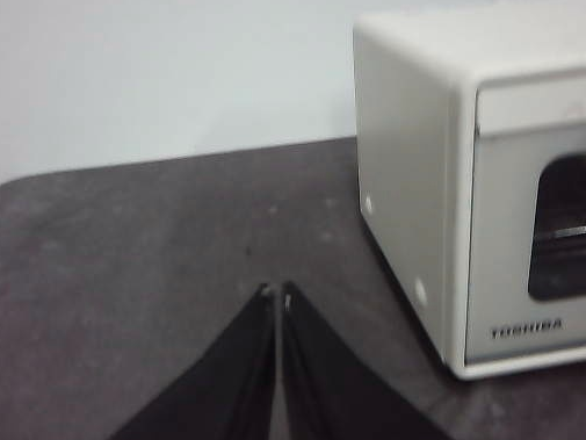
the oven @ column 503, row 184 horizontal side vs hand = right
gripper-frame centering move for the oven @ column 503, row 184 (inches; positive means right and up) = (4.2, -0.9)
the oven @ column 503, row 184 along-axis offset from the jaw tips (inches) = 4.7
